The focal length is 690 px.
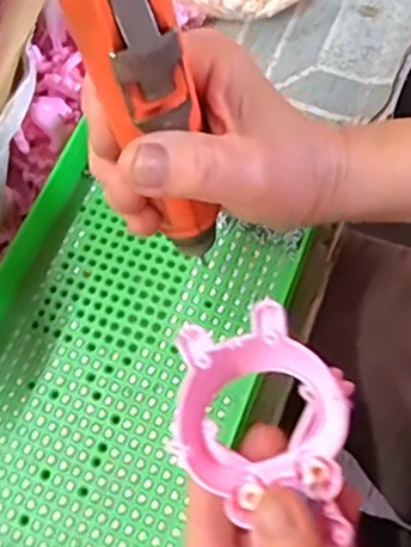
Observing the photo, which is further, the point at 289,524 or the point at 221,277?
the point at 221,277

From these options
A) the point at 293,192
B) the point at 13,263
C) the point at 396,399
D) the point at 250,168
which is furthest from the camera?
the point at 396,399

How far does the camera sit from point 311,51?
1.415 feet

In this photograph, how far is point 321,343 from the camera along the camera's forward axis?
0.425 metres

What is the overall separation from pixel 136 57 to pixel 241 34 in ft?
0.859

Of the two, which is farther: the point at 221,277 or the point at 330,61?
the point at 330,61

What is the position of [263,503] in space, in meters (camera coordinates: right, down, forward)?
(0.021, 0.078, 0.251)

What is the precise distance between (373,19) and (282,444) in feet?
0.942

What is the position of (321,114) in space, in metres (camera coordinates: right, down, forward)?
(0.072, -0.099, 0.416)

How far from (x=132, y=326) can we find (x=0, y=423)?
3.16 inches

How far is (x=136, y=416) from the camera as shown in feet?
1.198

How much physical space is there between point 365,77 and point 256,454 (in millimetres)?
249

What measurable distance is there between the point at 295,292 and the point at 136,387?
0.098 metres

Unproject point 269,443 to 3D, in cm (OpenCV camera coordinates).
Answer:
(2.6, 6.7, 28.7)

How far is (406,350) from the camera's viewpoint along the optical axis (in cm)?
41.5

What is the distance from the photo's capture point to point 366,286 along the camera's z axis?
16.43 inches

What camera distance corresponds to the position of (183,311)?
37.8cm

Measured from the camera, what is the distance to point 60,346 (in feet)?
1.252

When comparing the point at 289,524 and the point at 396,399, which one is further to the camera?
the point at 396,399

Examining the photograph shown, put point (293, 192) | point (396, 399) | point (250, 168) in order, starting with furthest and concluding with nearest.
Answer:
point (396, 399)
point (293, 192)
point (250, 168)

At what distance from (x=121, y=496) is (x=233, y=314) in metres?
0.102

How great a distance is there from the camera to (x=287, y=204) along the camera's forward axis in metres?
0.270

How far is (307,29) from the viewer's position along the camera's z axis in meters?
0.438
